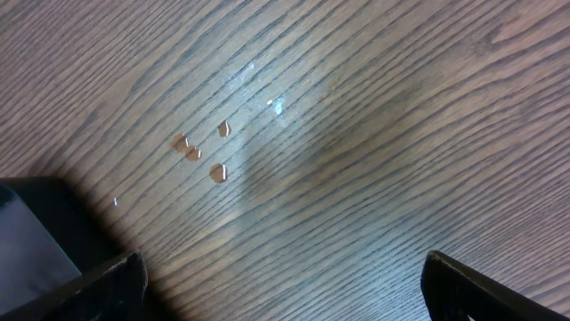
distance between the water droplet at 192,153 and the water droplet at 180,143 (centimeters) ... 1
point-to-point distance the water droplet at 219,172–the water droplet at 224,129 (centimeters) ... 3
